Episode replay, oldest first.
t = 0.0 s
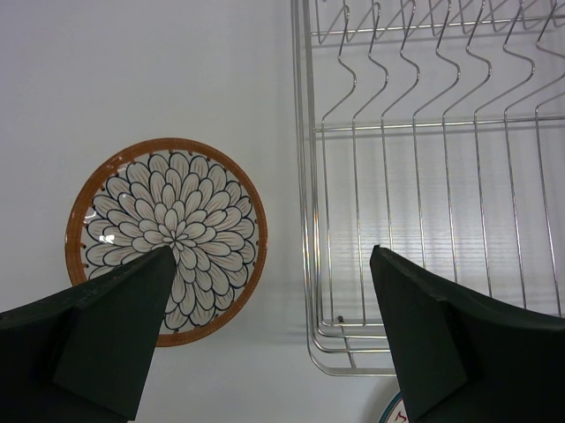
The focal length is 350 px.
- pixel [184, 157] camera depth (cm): 35.9
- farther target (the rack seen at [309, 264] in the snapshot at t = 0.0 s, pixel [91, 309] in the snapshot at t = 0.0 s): rack seen at [309, 264] in the snapshot at t = 0.0 s
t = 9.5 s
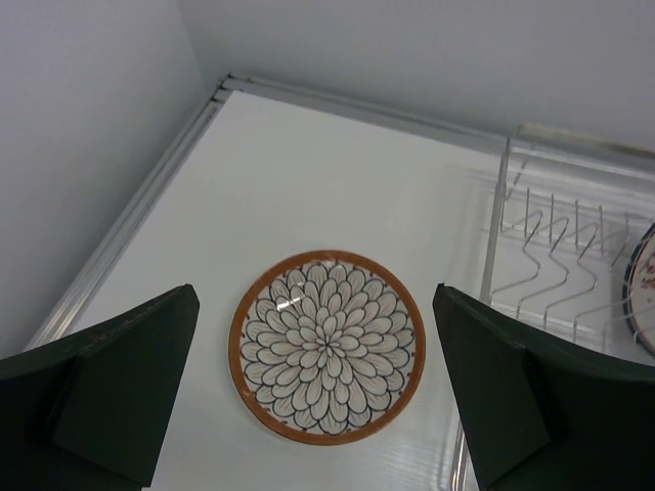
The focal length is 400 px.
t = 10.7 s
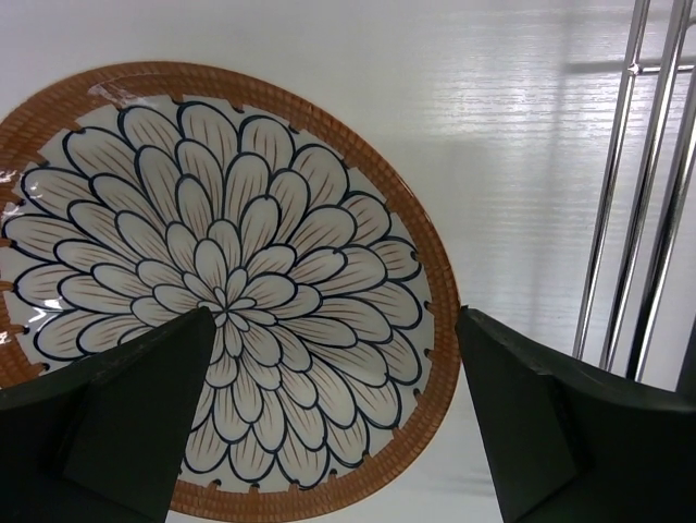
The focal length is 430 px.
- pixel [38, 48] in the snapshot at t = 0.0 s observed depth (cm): 41.8
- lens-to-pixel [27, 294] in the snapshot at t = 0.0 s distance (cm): 37.6
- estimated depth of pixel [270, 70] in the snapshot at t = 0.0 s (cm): 39.0
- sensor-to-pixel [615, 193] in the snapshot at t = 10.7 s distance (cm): 16.5
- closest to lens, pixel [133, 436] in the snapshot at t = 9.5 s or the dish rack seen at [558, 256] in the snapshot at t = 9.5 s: pixel [133, 436] in the snapshot at t = 9.5 s
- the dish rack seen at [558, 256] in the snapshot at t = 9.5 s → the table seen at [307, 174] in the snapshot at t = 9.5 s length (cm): 34.3
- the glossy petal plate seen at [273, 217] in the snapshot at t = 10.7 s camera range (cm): 17.5
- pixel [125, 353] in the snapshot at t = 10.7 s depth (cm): 9.9
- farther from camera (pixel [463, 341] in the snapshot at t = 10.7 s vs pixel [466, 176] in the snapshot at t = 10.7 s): pixel [466, 176] in the snapshot at t = 10.7 s
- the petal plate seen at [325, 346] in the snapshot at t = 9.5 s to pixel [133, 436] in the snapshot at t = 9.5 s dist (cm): 34.3
